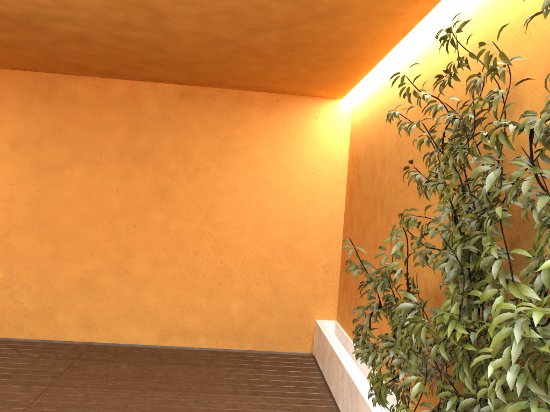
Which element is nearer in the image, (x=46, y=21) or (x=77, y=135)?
(x=46, y=21)

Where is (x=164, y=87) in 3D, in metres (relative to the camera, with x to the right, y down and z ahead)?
(-1.26, -1.36, 5.43)

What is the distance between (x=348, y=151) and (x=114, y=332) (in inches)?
134

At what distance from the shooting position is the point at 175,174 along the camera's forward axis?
17.9ft

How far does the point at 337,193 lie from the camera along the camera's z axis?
5587 mm

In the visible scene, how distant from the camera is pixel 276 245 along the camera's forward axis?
554cm

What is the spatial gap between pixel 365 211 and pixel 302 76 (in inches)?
57.8

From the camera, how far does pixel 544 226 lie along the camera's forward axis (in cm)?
154

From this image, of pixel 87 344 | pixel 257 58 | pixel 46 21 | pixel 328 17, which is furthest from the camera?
pixel 87 344

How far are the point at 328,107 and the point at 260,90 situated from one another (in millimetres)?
823

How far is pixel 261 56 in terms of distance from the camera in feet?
13.6

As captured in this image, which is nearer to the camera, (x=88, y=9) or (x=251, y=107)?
(x=88, y=9)

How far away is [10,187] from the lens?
5.32 m

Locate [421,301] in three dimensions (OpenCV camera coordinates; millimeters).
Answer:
(764, 496, 2479)

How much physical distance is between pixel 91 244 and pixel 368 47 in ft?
12.1

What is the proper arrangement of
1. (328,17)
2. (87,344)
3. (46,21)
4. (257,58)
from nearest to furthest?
1. (328,17)
2. (46,21)
3. (257,58)
4. (87,344)

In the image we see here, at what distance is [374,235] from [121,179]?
2.92 m

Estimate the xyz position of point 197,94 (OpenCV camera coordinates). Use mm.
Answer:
(-883, -1283, 5458)

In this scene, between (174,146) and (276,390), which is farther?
(174,146)

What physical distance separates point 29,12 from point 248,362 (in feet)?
12.4

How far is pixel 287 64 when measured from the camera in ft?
14.2

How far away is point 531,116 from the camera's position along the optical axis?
160 cm

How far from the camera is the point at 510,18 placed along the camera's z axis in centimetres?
227
